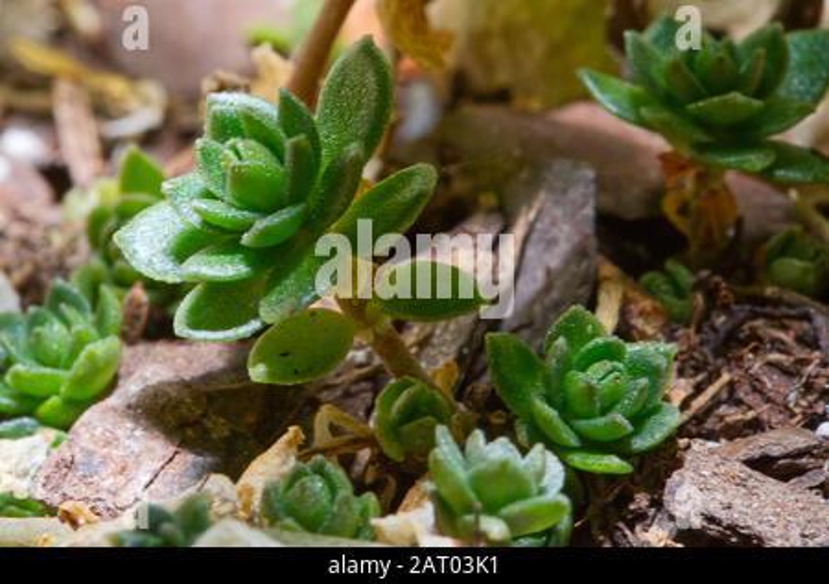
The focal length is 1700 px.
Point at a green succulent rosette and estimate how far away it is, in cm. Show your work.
Location: (273, 201)
Edge pixels: (177, 308), (391, 91)
Span in pixels = √((391 − 177)² + (308 − 91)²) = 305 px
True span ≈ 2.4 cm
Distance = focal length × true span / span in pixels = 1700 × 2.4 / 305 = 13.4 cm
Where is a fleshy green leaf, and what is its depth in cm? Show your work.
Location: (354, 100)
Edge pixels: (326, 164), (373, 41)
Span in pixels = √((373 − 326)² + (164 − 41)²) = 132 px
True span ≈ 1.0 cm
Distance = focal length × true span / span in pixels = 1700 × 1.0 / 132 = 12.9 cm
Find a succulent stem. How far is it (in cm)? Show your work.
Location: (385, 341)
Edge pixels: (338, 297), (430, 384)
Span in pixels = √((430 − 338)² + (384 − 297)²) = 127 px
True span ≈ 1.1 cm
Distance = focal length × true span / span in pixels = 1700 × 1.1 / 127 = 14.7 cm
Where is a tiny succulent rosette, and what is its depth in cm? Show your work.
Location: (586, 393)
Edge pixels: (487, 352), (677, 426)
Span in pixels = √((677 − 487)² + (426 − 352)²) = 204 px
True span ≈ 1.6 cm
Distance = focal length × true span / span in pixels = 1700 × 1.6 / 204 = 13.3 cm
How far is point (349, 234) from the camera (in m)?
0.14
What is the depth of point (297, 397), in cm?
15.1
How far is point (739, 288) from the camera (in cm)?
15.7
